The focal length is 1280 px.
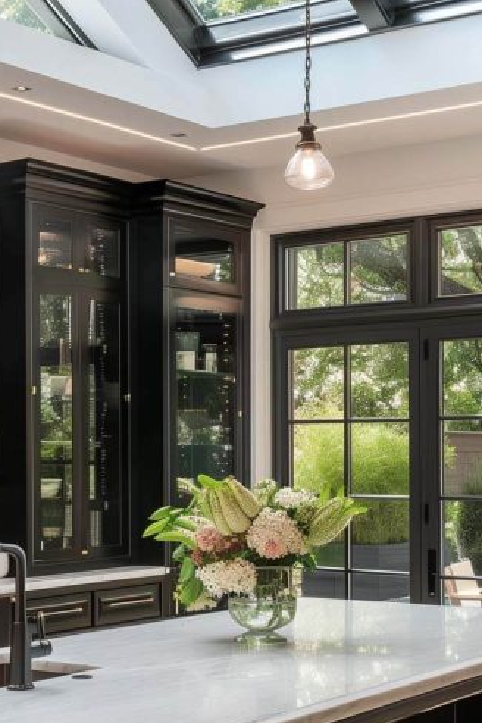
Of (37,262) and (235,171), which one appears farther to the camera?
(235,171)

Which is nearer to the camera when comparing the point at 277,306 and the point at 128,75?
the point at 128,75

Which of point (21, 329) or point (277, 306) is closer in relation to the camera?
point (21, 329)

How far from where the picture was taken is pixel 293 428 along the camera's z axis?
6758mm

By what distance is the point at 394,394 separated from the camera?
638 centimetres

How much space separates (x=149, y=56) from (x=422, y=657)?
3.47m

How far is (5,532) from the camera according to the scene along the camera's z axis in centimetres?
564

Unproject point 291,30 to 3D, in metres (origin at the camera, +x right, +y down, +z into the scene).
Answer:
(0.23, -1.47, 5.80)

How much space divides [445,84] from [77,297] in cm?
191

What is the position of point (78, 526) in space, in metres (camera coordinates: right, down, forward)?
(-0.74, 0.76, 5.84)

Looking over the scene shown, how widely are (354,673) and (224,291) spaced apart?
151 inches

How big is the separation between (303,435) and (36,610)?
6.43ft

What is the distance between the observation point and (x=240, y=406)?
21.7 feet

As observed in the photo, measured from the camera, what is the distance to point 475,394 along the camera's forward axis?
241 inches

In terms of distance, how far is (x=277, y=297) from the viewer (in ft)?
22.4

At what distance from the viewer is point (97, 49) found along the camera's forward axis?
5.74 m

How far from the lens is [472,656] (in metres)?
3.21

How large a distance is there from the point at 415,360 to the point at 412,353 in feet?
0.13

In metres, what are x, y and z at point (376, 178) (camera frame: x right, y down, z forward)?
(0.68, -0.91, 6.46)

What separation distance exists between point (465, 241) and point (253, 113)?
1212 mm

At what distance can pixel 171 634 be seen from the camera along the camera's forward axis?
11.8 ft
